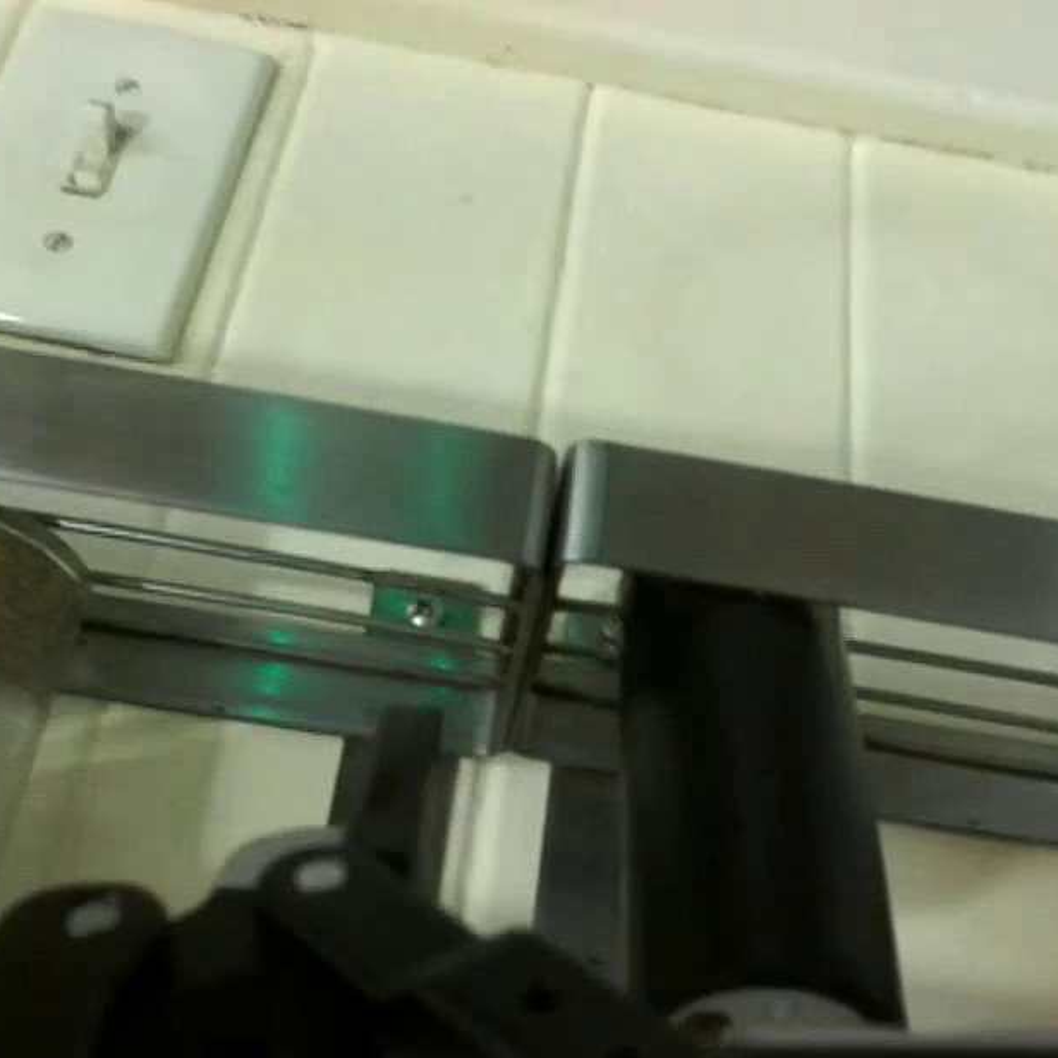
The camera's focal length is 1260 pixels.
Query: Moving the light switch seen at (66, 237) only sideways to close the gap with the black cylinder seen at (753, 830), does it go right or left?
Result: right
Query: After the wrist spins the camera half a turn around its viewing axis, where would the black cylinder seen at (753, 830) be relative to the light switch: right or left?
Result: left
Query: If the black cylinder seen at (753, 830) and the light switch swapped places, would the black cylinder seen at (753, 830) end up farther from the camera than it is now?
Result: yes
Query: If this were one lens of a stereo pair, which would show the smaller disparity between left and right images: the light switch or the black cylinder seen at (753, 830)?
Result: the light switch
